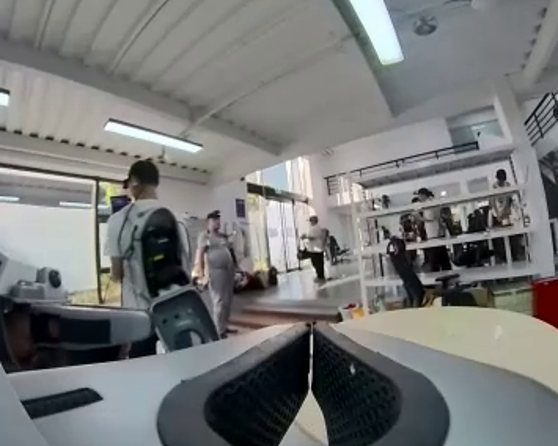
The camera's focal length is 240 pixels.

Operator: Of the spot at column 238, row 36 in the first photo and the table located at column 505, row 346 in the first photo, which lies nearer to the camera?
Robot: The table located at column 505, row 346 in the first photo.
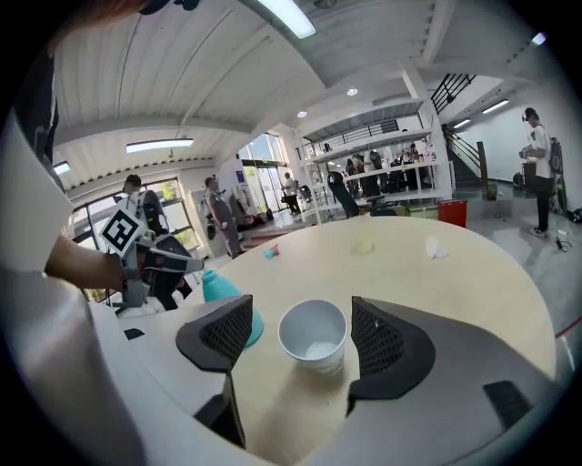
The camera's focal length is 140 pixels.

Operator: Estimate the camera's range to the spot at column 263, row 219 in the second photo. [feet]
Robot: 16.4 feet.
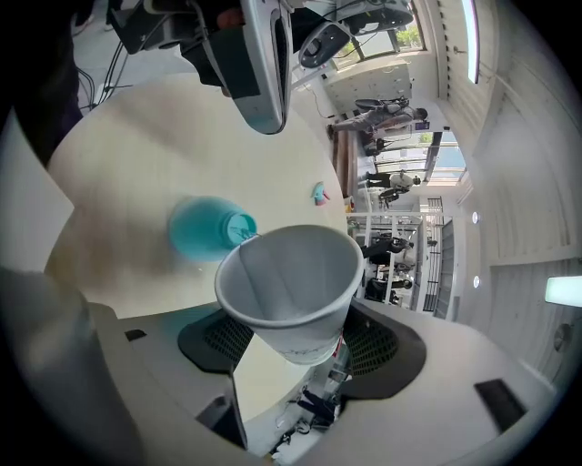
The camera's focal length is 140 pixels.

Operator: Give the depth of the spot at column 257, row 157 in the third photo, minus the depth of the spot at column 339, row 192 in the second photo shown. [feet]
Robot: -4.1 feet.
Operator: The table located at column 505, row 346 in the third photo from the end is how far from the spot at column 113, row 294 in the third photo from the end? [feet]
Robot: 15.5 feet.
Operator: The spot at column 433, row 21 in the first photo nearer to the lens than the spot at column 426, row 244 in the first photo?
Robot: Yes.
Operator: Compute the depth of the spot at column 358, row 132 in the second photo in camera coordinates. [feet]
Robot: 19.2 feet.
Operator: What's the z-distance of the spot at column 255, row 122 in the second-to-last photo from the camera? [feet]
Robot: 8.4 feet.
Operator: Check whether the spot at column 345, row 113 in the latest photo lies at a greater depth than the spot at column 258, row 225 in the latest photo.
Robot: Yes.
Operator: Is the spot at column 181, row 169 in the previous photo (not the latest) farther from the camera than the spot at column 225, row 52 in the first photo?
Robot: Yes.
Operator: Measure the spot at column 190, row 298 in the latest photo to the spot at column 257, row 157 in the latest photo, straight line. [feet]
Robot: 0.9 feet.
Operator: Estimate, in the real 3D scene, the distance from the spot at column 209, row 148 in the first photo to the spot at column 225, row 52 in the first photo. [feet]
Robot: 7.1 feet.
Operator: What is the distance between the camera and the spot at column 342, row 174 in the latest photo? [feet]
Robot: 8.2 feet.
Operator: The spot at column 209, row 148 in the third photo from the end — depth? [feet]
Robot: 12.6 feet.
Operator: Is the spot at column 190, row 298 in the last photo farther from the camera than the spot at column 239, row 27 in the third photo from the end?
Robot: No.
